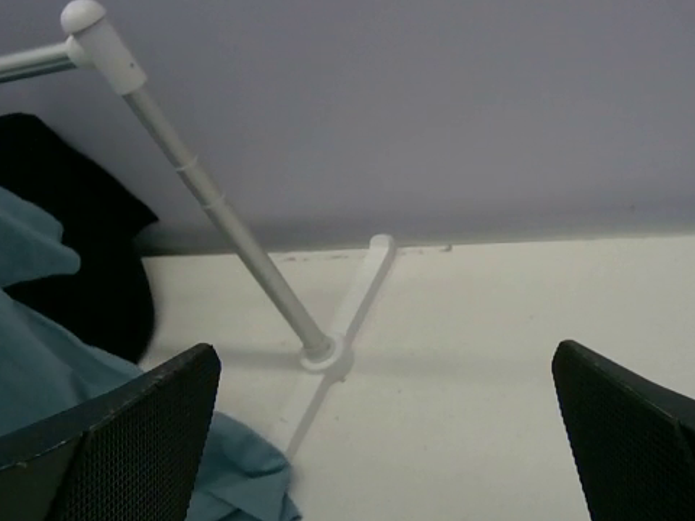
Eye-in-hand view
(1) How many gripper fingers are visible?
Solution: Two gripper fingers are visible.
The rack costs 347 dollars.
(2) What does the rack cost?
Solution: 347 dollars
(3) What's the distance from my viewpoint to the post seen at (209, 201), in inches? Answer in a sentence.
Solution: Its depth is about 19.7 inches.
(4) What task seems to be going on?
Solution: The robot seems to be handling clothes or fabric by a rack.
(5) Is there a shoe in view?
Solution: No, there is no shoe in view.
